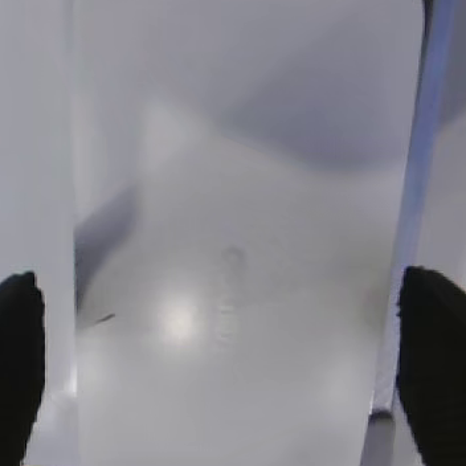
Which way, up or down in the wrist camera picture, should the jaws move so they point straight at the eraser at (241,213)?
up
Measure the sideways offset of the eraser at (241,213) from the jaws. (in mm) No need to be exact.
right: 5
Distance from the jaw tips to the eraser at (241,213) along the approach axis (mm)? No need to be exact. Digits only.
10
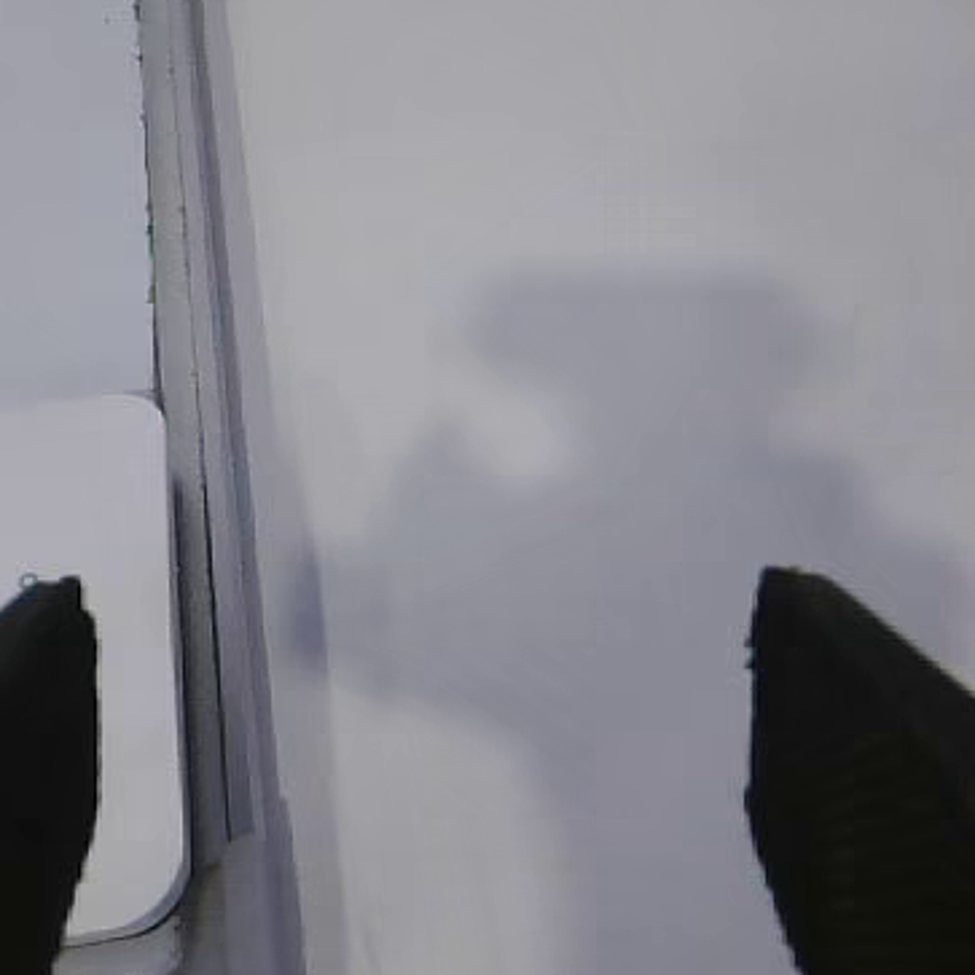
Measure the sideways offset of the eraser at (119,527) from the jaws. (in mm) No need to be exact.
left: 66
Distance from the jaw tips to the eraser at (119,527) along the approach axis (mm)? No need to be exact. Digits only.
167
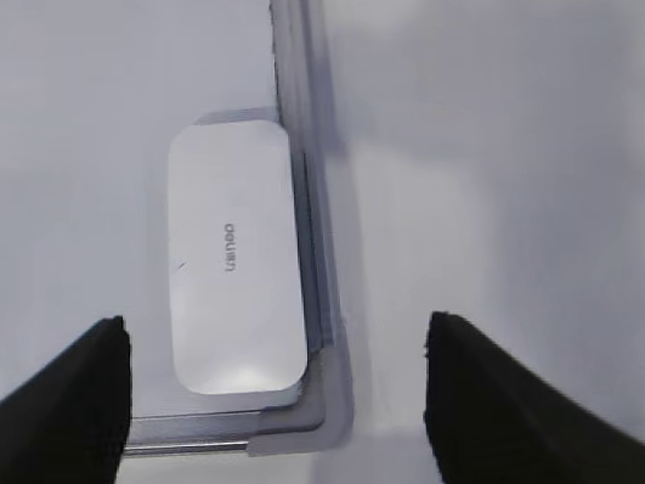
Measure the sideways offset of the white rounded-rectangle plastic eraser at (236,257) from the jaws. (in mm) No need to be exact.
left: 16
Distance from the jaw tips to the white rounded-rectangle plastic eraser at (236,257) along the approach axis (mm)? No need to be exact. Digits only.
146
